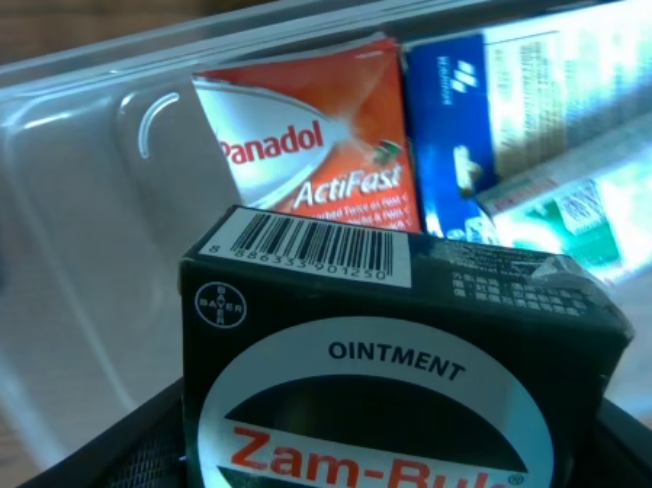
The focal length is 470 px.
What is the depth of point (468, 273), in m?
0.069
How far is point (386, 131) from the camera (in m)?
0.168
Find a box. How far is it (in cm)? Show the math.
Location: (400, 356)
Edges: (185, 347), (623, 347)
Size in the image = 623 - 185 = 438 px
Physical size ≈ 5.9 cm
Depth = focal length · physical size / size in the image = 470 · 5.9 / 438 = 6.3 cm
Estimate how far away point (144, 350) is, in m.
0.236
